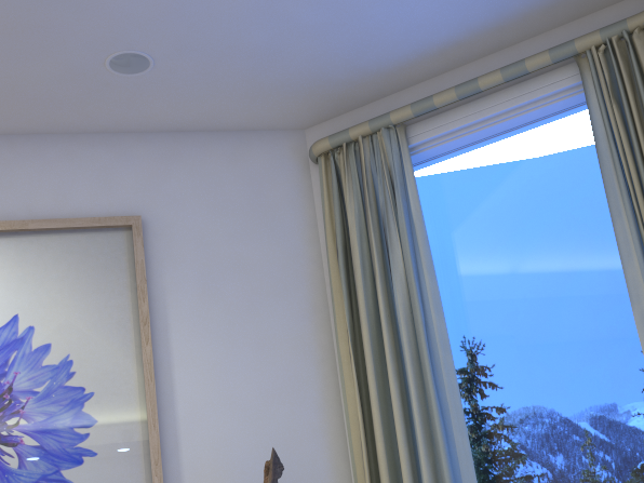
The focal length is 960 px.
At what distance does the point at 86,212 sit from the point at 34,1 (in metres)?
0.77

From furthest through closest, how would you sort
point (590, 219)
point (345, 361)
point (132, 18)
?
point (345, 361), point (590, 219), point (132, 18)

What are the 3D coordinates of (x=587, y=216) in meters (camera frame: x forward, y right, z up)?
(2.80, 0.78, 0.07)

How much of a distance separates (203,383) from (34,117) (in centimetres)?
98

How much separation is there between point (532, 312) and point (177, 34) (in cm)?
129

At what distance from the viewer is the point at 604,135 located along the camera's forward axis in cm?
272

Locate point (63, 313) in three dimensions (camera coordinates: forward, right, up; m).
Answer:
(2.92, -0.78, -0.22)

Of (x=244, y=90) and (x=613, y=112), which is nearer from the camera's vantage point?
(x=613, y=112)

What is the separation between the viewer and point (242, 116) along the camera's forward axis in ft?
10.5

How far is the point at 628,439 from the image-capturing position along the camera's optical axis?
258 cm

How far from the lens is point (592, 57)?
2.76 m

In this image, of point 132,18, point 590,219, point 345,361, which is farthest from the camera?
point 345,361

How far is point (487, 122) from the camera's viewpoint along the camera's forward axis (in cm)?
297

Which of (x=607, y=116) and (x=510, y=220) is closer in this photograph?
(x=607, y=116)

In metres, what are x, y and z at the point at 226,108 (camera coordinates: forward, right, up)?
(3.12, -0.31, 0.42)

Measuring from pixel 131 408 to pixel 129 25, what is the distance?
3.61ft

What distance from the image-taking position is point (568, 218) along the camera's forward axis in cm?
283

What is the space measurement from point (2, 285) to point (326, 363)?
3.34ft

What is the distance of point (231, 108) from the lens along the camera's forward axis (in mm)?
3130

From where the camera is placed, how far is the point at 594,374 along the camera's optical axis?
8.77 ft

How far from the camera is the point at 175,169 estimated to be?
125 inches

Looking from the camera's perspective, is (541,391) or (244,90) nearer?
(541,391)

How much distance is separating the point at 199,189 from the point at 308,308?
530 mm
